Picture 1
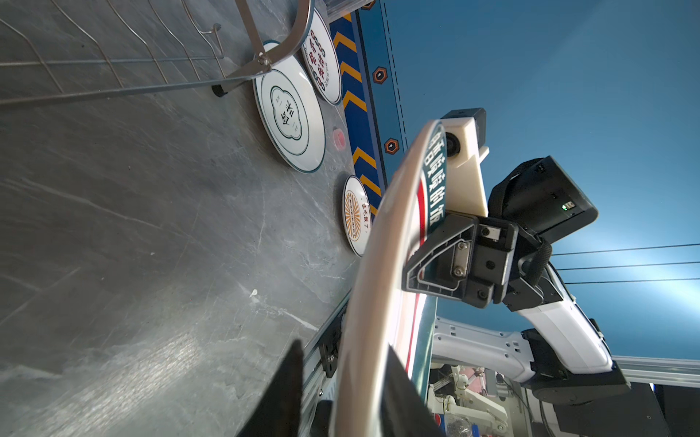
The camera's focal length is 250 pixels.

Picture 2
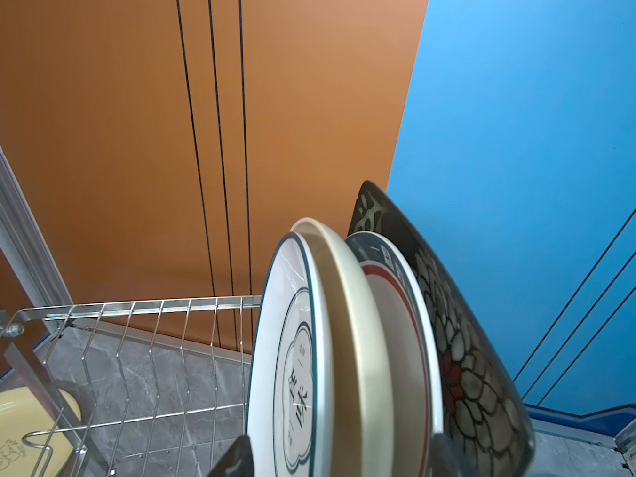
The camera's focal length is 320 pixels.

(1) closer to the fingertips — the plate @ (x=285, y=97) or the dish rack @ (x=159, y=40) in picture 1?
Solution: The dish rack
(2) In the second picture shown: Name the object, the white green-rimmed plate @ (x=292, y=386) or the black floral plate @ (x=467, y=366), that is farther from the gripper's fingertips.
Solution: The white green-rimmed plate
